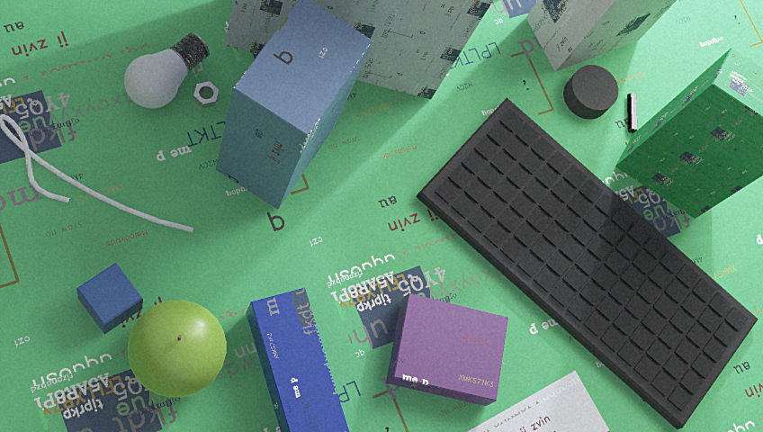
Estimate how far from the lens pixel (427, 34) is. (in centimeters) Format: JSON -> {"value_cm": 87.0}
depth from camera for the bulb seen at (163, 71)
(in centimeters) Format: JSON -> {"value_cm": 88.0}
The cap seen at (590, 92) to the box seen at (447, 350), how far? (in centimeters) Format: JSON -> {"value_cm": 28.7}
